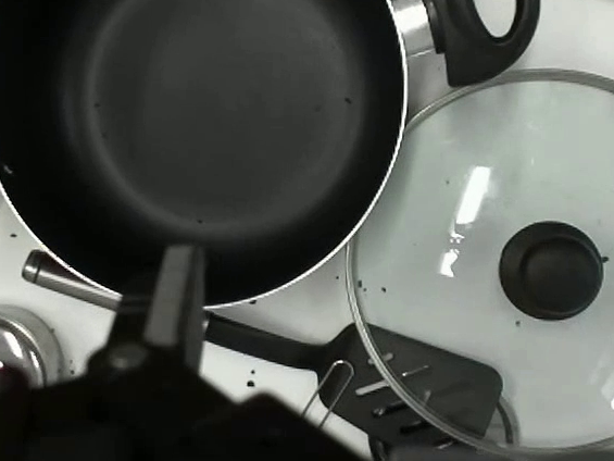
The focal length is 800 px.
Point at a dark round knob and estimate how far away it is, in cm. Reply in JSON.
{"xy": [549, 264], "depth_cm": 48.7}
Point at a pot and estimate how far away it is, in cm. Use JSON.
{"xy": [201, 45], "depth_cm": 55.4}
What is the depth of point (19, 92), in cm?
50.7
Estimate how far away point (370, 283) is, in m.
0.556
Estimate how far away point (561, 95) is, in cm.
52.4
